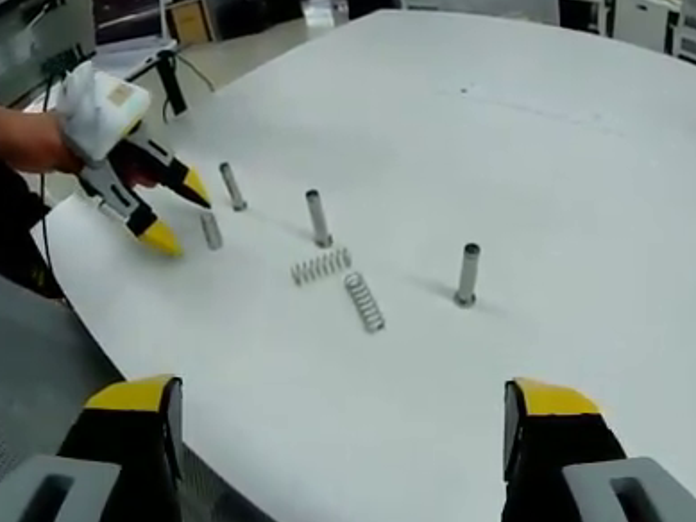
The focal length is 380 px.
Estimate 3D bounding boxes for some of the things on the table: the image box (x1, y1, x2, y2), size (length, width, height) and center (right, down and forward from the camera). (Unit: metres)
metal cylindrical pin: [454, 243, 480, 307]; [0.015, 0.011, 0.055]; [0.088, 0.014, 0.269] m

